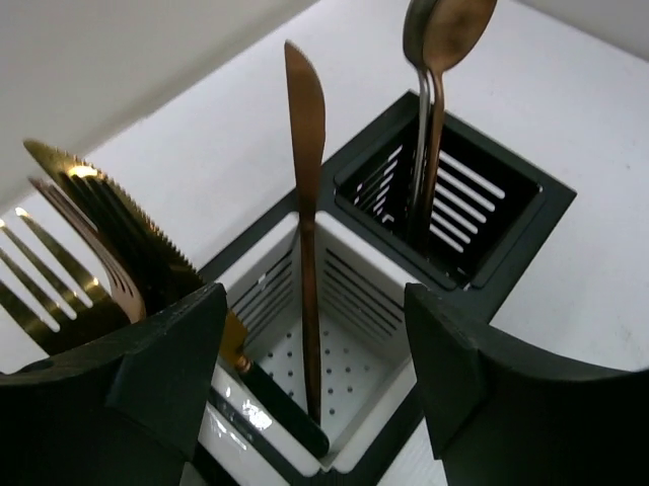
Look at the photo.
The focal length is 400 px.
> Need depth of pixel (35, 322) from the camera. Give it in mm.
117mm.
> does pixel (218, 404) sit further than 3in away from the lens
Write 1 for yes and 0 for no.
1
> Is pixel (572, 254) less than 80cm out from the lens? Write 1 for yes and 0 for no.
1
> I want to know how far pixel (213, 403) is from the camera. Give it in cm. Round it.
14cm.
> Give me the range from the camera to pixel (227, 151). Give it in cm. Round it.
36cm.
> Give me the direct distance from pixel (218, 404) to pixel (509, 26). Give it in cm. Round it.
54cm.
